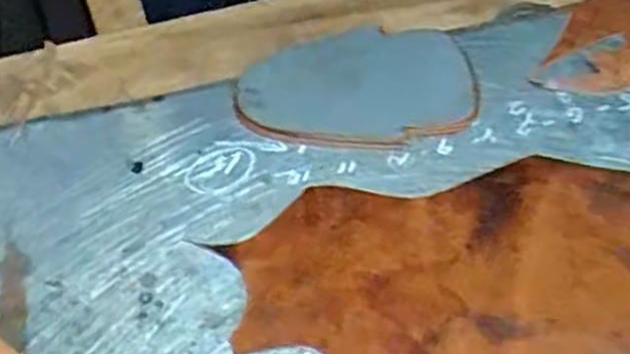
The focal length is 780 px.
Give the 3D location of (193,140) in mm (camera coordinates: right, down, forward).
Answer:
(-79, -23, 502)

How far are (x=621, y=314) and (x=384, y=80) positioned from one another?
201 mm

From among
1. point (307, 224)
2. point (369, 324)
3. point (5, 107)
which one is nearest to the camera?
point (369, 324)

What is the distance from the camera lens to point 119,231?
0.464 m

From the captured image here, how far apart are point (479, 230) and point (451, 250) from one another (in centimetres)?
2.1

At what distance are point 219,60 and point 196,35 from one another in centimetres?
3.7

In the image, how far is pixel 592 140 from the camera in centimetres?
49.4

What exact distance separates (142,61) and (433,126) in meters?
0.215

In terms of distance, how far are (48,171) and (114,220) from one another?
66 mm

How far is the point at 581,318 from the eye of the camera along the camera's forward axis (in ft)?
1.347

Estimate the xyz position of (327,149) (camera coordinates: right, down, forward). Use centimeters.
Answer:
(0.8, -1.7, 49.6)

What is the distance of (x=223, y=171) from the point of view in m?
0.490

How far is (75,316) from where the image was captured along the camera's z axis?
1.405 feet

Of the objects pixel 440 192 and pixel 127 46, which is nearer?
pixel 440 192

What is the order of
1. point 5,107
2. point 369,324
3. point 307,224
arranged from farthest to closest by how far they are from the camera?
point 5,107
point 307,224
point 369,324

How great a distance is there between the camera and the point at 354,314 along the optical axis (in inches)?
16.72

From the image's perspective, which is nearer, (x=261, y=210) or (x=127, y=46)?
(x=261, y=210)

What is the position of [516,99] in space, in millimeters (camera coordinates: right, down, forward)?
(133, -51, 517)

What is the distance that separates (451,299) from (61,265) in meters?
0.224

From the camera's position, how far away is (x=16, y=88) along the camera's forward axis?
548 mm

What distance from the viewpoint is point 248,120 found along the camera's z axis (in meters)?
0.509

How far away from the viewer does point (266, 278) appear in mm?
440

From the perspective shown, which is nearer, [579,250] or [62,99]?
[579,250]
